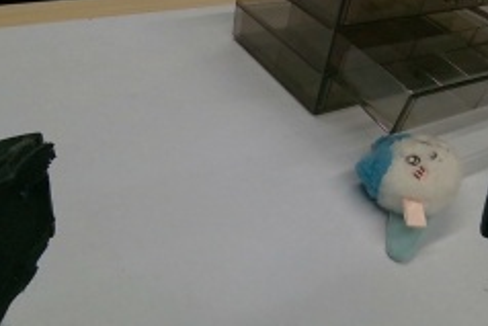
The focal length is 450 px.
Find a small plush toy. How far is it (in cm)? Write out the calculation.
Pixel: (409, 171)
Edges: (359, 160), (435, 212)
Size in the image = sqrt((435 - 359)^2 + (212 - 160)^2) = 92 px
True size ≈ 5.1 cm
Depth = focal length * true size / size in the image = 450 * 5.1 / 92 = 24.9 cm
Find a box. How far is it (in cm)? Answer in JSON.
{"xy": [390, 21], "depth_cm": 31.1}
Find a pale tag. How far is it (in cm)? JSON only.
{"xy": [415, 210], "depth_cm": 24.1}
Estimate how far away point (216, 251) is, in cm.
23.4
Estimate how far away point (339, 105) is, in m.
0.342
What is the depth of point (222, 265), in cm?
22.7
